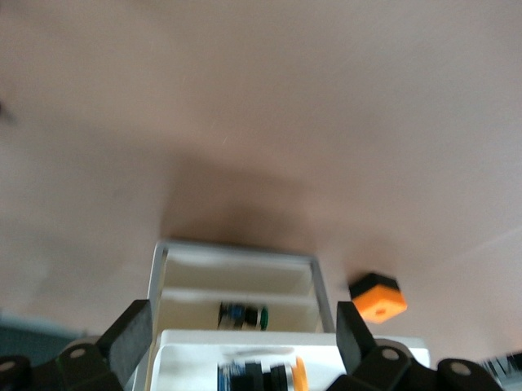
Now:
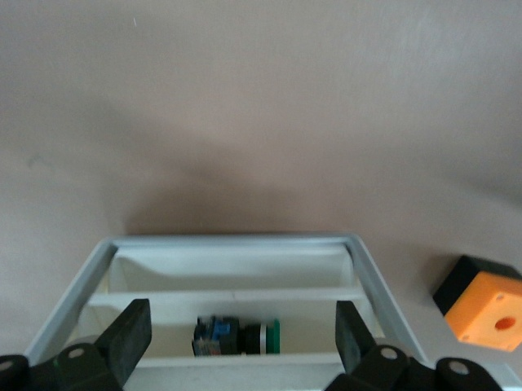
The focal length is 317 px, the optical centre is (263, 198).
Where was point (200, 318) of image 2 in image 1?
[222, 302]
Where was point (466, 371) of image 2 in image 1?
on the gripper
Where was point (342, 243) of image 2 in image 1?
[308, 261]
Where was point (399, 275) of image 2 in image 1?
[333, 275]
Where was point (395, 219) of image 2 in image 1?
[342, 251]
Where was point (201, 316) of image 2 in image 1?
[223, 301]
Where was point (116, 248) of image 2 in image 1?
[167, 249]
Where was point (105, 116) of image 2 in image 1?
[183, 180]
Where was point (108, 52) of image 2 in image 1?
[200, 150]
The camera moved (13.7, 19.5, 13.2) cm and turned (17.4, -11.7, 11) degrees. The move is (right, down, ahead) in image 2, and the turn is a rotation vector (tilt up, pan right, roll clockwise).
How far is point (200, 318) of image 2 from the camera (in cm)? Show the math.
Match in image 1: (222, 302)
Lens distortion: small
Corrected for the turn = (222, 302) rotated by (-17.4, 11.7, -11) degrees = (320, 425)
Disparity in x = 320 − 200 = 120 px
Pixels from centre = 320 − 263 = 57 px
Depth = (focal length × move right − pixels from centre × move ahead) / disparity = (317 × 13.7 − 57 × 13.2) / 120 = (4342.9 − 752.4) / 120 = 3590.5 / 120 = 29.9 cm
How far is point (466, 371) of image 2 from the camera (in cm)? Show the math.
Match in image 1: it moves with the camera, so can't triangulate
Depth ≈ 9.2 cm
